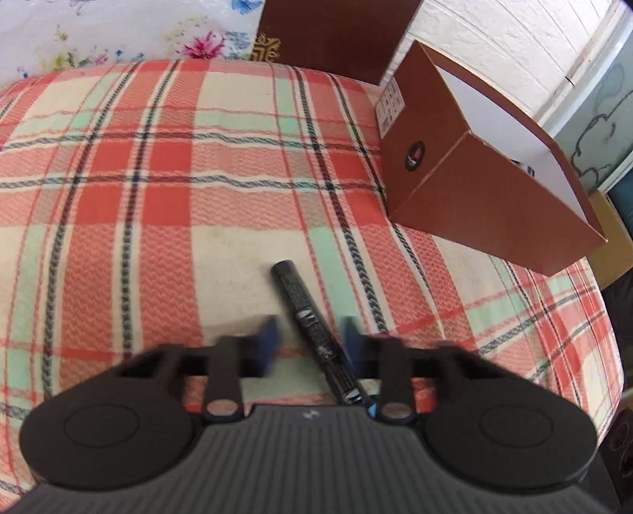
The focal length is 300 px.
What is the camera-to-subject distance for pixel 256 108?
0.840 feet

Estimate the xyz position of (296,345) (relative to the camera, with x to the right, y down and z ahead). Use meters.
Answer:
(-0.007, 0.050, 0.156)

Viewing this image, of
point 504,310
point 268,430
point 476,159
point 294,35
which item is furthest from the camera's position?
point 294,35

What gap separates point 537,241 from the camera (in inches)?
9.06

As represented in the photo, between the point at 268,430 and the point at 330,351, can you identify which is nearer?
the point at 268,430

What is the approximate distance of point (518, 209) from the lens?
0.194m

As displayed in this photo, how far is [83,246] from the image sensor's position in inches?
5.48

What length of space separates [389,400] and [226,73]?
33.3 cm

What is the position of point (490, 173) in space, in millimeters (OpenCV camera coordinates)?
(125, -56, 170)

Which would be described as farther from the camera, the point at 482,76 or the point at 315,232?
the point at 482,76

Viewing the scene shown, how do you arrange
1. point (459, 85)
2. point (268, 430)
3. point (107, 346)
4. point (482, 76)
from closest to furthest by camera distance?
point (268, 430) < point (107, 346) < point (459, 85) < point (482, 76)

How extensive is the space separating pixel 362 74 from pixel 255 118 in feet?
0.755

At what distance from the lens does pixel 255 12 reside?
0.865ft

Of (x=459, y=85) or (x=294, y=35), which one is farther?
(x=294, y=35)

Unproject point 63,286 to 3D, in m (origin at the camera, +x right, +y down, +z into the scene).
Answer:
(-0.138, 0.018, 0.123)

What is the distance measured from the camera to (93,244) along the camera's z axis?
0.467ft

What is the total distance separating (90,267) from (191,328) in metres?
0.071

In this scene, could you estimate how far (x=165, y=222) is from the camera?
168 millimetres

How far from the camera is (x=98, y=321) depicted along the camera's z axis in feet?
0.406

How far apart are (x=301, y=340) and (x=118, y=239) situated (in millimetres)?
124

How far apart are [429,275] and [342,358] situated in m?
0.115

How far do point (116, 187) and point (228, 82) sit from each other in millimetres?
173

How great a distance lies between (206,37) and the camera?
10.87 inches
